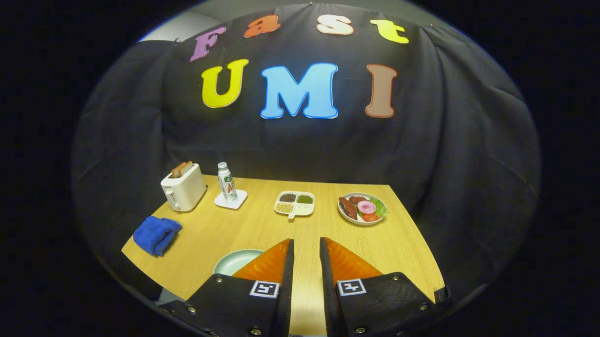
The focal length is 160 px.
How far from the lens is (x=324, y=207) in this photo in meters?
0.65

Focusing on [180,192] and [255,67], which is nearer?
[180,192]

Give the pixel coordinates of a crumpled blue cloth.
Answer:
(156, 234)

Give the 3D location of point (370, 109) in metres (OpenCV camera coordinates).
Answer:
(0.325, -0.320, 0.658)

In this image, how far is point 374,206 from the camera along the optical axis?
0.59 meters

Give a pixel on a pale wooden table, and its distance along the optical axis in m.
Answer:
(220,235), 0.465 m

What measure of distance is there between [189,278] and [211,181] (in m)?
0.69

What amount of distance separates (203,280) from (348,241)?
1.533 ft

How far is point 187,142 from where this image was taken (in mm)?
867

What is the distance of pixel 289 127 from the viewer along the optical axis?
0.75 m

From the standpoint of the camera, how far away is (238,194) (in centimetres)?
71.5

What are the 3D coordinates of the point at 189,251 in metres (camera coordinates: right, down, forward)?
(-0.366, 0.301, 0.367)

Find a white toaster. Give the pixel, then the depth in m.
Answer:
(184, 187), 0.540 m

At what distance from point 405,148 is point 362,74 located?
1.558ft

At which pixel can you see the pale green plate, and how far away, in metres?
(234, 261), 0.352 metres

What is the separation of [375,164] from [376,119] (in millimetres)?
258

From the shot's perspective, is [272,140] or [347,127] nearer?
[347,127]

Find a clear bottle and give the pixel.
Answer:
[226, 182]

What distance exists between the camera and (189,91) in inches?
28.30

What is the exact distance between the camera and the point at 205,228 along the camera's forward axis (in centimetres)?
48.4

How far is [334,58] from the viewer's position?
571mm

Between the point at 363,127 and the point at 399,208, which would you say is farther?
the point at 363,127
